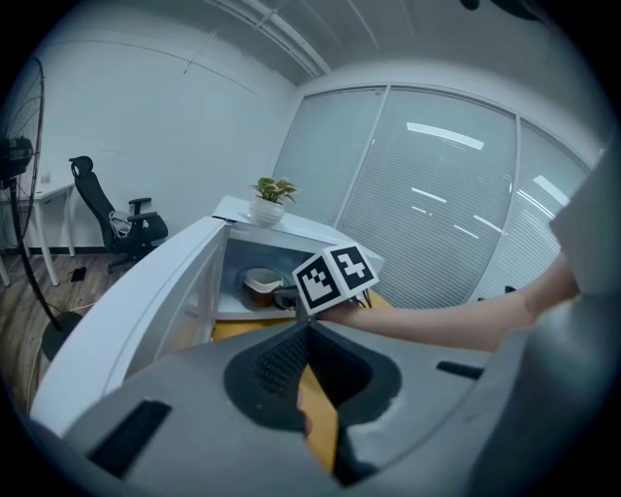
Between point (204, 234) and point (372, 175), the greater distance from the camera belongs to point (372, 175).
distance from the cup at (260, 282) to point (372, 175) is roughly 1.104 meters
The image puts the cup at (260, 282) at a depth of 0.329 meters.
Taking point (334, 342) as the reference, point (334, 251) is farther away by 0.105 meters.
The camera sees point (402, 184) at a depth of 0.873 meters.
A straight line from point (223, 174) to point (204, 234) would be 1.773 meters long.
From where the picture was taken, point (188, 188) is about 1.264 meters away.
